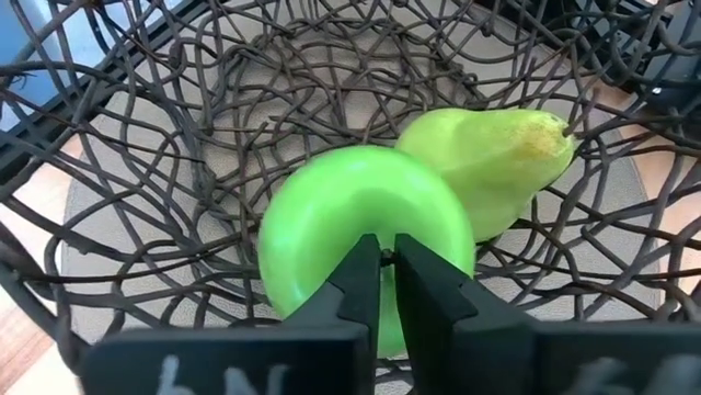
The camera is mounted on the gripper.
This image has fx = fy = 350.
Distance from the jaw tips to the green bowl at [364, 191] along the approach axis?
Around 0.6 cm to go.
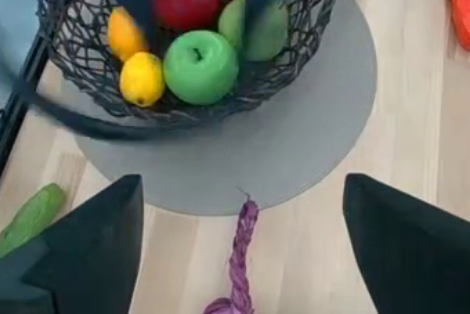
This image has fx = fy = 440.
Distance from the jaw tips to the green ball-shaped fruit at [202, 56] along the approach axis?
Around 35.7 cm to go.
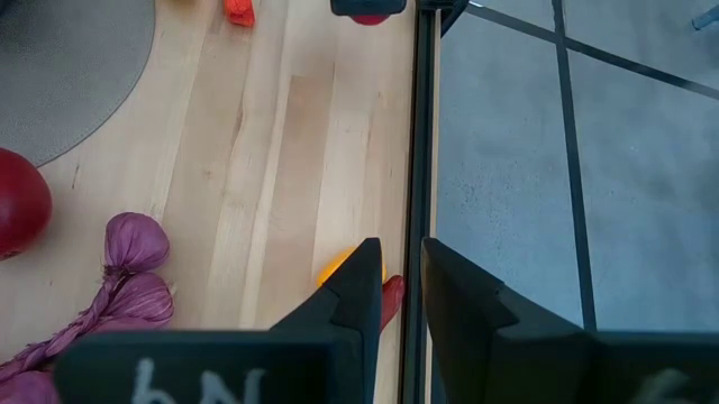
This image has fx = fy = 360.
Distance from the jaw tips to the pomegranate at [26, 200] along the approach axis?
Around 13.6 cm to go.
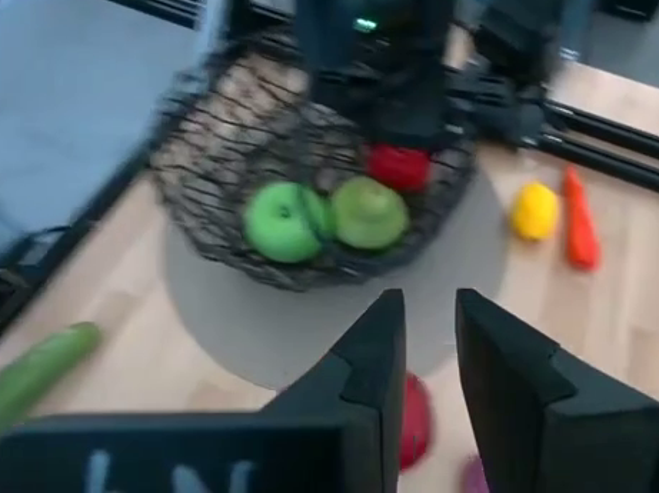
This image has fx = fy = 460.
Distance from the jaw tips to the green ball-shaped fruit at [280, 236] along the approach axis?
Around 30.0 cm to go.
